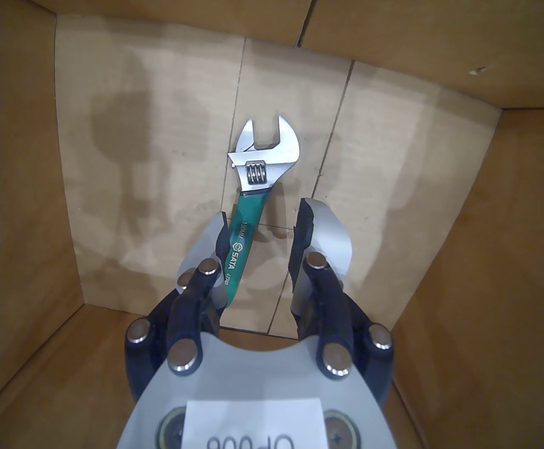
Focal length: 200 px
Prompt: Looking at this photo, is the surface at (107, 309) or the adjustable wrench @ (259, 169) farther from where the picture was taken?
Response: surface at (107, 309)

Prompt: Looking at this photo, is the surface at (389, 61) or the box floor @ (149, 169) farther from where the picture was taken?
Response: box floor @ (149, 169)

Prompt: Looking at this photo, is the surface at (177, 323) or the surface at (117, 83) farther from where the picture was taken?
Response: surface at (117, 83)

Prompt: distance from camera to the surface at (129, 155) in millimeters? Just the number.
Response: 142

